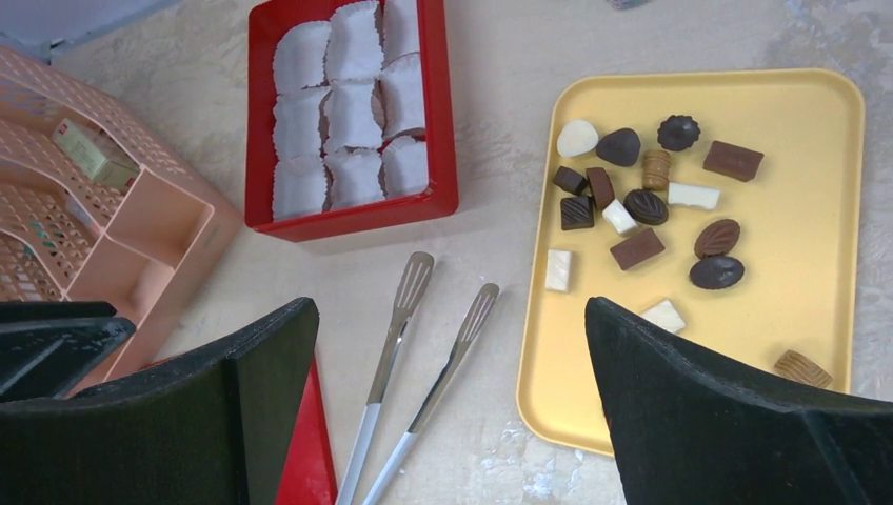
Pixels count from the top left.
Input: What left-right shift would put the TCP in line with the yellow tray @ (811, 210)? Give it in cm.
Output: right: 26.2
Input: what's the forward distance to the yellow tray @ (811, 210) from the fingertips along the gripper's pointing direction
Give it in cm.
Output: 15.2
